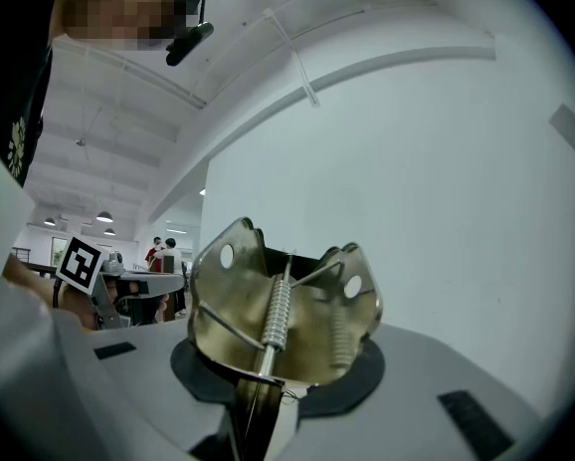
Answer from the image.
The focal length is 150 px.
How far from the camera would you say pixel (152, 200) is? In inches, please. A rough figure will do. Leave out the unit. 105
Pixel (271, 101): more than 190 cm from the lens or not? no
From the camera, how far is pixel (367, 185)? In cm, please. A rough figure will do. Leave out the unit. 48
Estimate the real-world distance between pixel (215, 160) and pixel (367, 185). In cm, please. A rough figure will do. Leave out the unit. 119
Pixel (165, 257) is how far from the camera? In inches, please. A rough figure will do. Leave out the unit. 67
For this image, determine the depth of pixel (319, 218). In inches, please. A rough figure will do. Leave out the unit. 22
